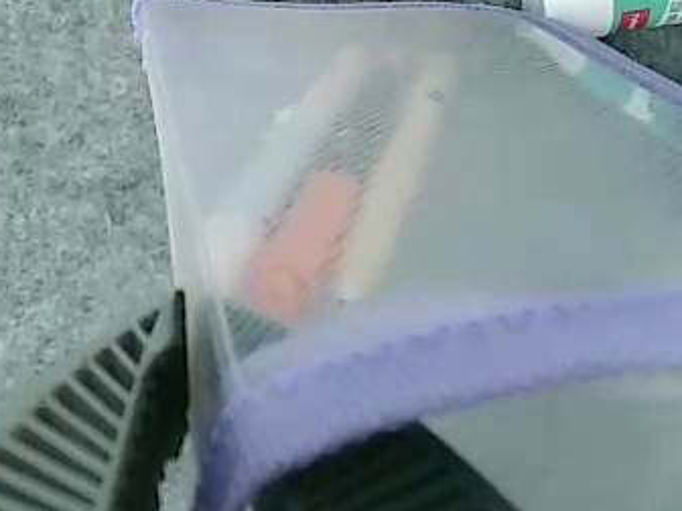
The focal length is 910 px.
Operator: What distance separates the point at (74,98) from the point at (380,400) (cm)? Digits only.
Robot: 20
Operator: What distance separates the point at (116,118) from the point at (384,485) (cm)? Digits only.
Robot: 20
Operator: What distance separates the point at (139,424) from the point at (417,5) (cm)? Digits only.
Robot: 21
